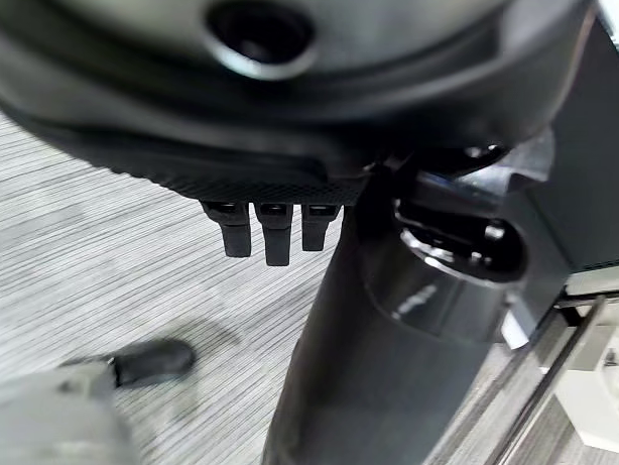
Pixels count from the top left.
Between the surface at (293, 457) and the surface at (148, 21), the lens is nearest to the surface at (148, 21).
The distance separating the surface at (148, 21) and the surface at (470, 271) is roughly 0.069 m.
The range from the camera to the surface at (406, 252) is 0.063 m.
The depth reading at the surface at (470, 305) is 0.061 m.
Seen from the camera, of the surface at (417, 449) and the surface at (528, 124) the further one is the surface at (417, 449).
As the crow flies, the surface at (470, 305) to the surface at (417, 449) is 0.044 m.
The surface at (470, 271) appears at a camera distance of 0.061 m.
